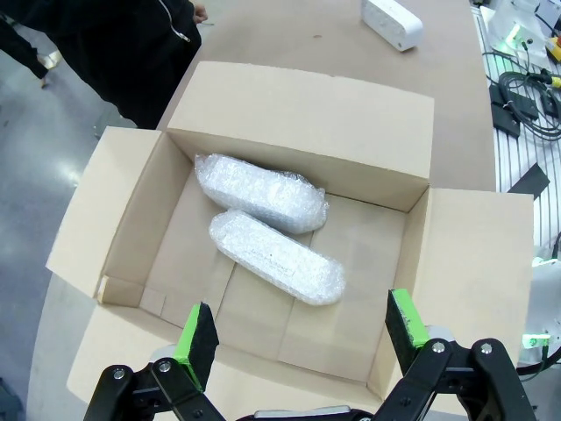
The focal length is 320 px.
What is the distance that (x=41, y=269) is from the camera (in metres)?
1.462

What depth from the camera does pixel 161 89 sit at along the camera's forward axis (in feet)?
2.404

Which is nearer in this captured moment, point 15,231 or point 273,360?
point 273,360

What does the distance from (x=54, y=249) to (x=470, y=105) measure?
2.372 ft

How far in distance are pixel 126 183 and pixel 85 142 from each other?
175.5 centimetres

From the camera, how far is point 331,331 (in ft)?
1.286

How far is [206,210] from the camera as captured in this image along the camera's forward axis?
467 mm

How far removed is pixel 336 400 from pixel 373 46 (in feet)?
1.962

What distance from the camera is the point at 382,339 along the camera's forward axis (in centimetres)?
37.1

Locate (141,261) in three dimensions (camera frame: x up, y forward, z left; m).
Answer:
(-0.068, 0.422, 0.199)

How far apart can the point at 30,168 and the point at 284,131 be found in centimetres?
226.5

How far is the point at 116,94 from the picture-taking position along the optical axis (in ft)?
2.148

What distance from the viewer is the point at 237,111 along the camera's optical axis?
1.287 feet

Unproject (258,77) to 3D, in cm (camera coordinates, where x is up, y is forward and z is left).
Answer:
(18.7, 40.5, 3.0)

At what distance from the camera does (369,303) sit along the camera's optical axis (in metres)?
0.398

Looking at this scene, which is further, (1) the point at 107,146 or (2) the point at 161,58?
(2) the point at 161,58

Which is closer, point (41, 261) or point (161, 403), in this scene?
point (161, 403)
